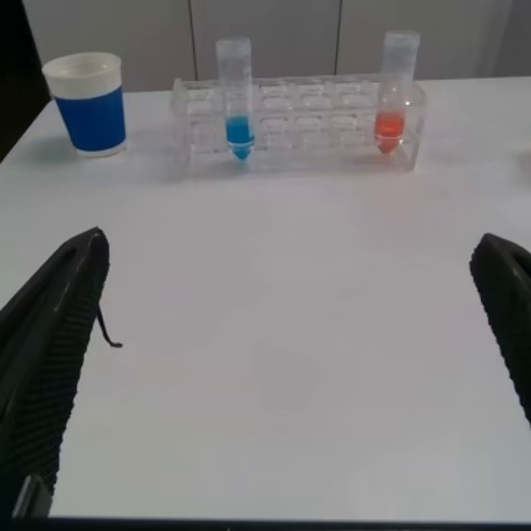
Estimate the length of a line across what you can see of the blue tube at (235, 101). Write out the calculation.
Real size ≈ 11.0 cm
Opposite edges: (232, 37), (239, 159)
Size in the image = √((239 − 232)² + (159 − 37)²) = 122 px
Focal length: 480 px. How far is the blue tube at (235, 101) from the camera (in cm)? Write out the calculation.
Depth = focal length × real size / size in the image = 480 × 11.0 / 122 = 43.3 cm
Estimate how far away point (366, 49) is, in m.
1.271
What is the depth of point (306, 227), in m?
0.407
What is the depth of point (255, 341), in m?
0.317
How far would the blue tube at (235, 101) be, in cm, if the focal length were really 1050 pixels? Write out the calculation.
Depth = focal length × real size / size in the image = 1050 × 11.0 / 122 = 94.7 cm
